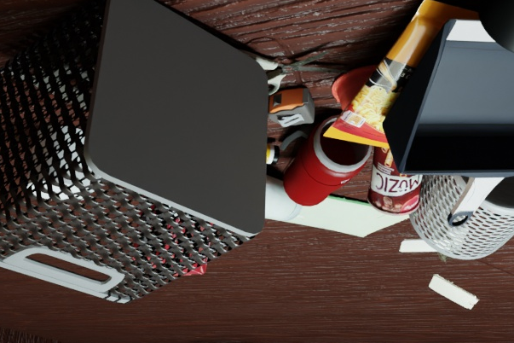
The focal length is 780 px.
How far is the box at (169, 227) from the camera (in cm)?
133.6
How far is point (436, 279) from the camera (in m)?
1.23
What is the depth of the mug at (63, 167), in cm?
119.1
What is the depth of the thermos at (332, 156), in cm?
111.8
